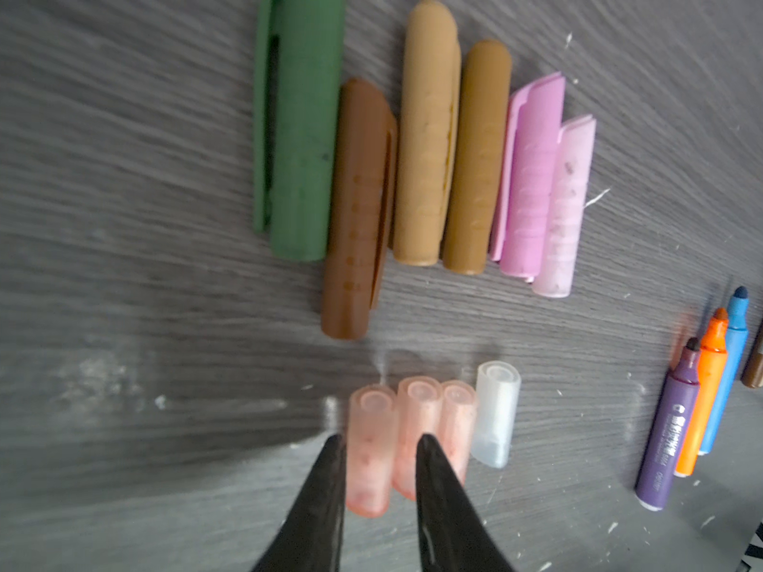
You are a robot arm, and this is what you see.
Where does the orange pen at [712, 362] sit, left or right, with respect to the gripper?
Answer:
right
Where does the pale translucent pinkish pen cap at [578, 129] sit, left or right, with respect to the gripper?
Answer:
right
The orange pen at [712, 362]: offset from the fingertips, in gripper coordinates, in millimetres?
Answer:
right 216 millimetres, down 53 millimetres, forward 95 millimetres
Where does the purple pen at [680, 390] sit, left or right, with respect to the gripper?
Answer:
right
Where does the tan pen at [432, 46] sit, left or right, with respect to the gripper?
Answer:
right
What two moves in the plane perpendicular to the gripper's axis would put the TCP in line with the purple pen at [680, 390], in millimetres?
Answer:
right 191 millimetres, down 64 millimetres
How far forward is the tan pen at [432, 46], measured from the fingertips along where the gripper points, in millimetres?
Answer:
about 29 millimetres
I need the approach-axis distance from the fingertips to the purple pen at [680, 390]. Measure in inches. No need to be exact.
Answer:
about 3 inches
